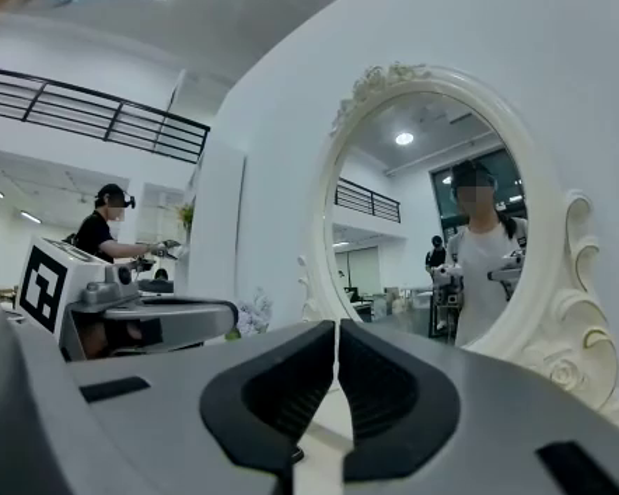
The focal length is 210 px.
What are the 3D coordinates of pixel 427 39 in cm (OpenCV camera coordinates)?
(26.9, -49.4, 30.8)

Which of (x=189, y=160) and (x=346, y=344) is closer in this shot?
(x=346, y=344)

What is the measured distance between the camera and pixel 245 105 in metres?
1.486

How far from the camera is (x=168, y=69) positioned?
2880 mm

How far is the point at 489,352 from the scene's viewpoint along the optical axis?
22.3 cm

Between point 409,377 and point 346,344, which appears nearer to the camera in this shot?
point 409,377

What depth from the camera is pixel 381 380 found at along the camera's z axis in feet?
0.249

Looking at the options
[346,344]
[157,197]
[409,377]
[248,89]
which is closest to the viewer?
[409,377]

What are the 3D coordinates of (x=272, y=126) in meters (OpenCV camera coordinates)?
(-0.200, -0.590, 0.949)

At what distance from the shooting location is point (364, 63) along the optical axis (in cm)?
47.5

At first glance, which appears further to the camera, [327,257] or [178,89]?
[178,89]

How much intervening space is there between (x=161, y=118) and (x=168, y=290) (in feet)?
9.453

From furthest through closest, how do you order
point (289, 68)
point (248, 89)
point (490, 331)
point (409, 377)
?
point (248, 89) > point (289, 68) > point (490, 331) > point (409, 377)

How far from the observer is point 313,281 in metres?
0.552

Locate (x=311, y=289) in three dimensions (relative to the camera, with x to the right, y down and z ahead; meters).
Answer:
(0.004, 0.111, 0.558)

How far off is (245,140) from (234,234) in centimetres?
64.0

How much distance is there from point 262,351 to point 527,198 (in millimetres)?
362

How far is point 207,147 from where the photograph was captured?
3.655 feet

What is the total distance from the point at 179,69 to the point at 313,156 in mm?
4561

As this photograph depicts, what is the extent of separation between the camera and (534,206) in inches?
7.38

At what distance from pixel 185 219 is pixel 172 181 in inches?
86.30

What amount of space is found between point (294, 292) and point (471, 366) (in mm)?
609

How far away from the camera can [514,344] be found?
0.645 feet
